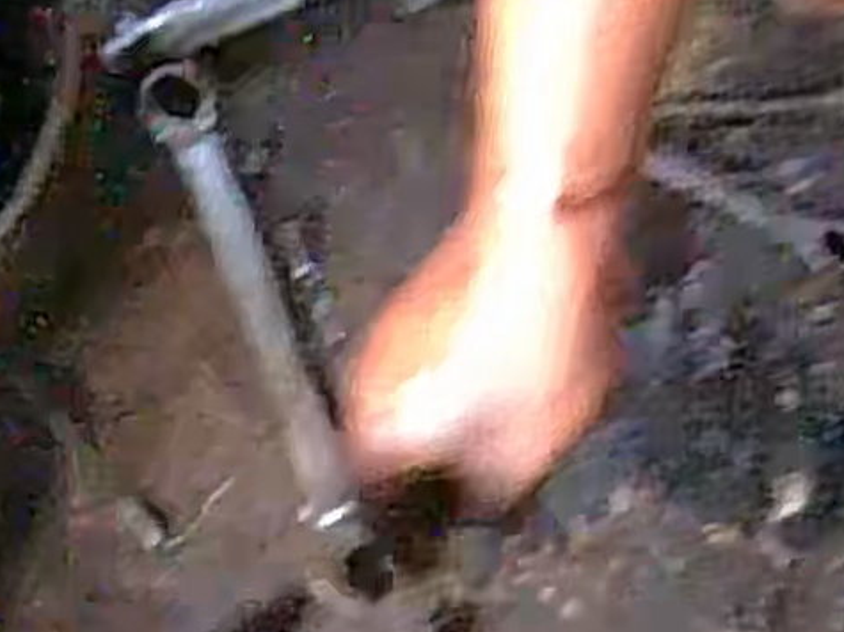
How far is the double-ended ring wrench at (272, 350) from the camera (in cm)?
70.4
